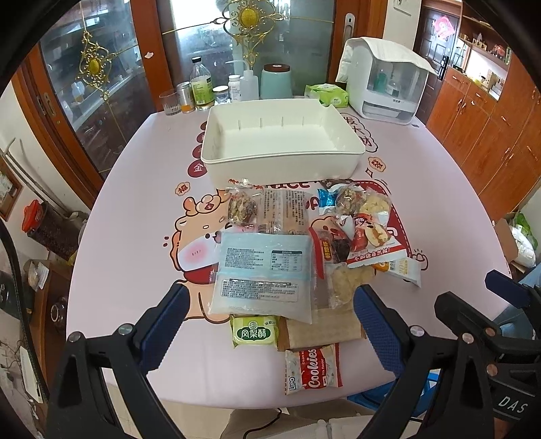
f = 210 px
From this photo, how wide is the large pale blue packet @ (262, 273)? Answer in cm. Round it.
13 cm
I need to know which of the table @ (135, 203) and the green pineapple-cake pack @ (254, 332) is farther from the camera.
the table
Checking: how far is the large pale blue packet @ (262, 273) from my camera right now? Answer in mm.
284 mm
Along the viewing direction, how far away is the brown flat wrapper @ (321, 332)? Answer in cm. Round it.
26 cm
